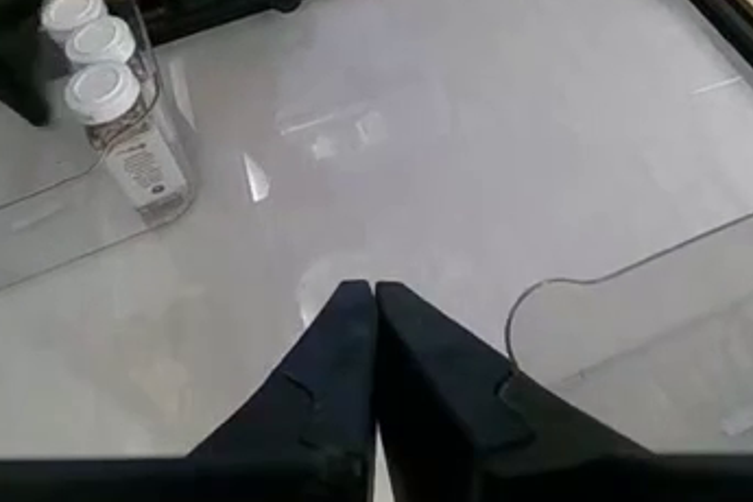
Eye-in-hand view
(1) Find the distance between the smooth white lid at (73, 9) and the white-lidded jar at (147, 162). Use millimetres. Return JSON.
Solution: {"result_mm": 125}
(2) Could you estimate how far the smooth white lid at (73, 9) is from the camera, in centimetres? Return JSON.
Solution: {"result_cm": 49.8}
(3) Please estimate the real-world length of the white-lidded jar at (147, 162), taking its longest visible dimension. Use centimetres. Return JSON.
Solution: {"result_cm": 12.1}
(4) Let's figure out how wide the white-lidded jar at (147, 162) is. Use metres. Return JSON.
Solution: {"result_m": 0.043}
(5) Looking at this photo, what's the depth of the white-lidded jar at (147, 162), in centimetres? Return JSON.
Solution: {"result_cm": 47.5}
